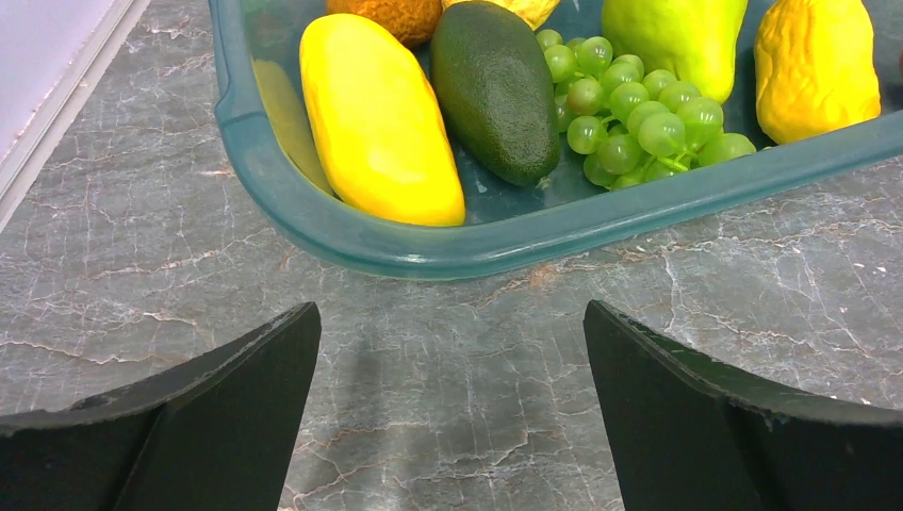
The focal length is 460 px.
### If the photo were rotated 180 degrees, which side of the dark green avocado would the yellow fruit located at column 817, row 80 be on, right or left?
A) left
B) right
A

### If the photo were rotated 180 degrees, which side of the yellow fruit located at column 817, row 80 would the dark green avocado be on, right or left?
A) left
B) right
B

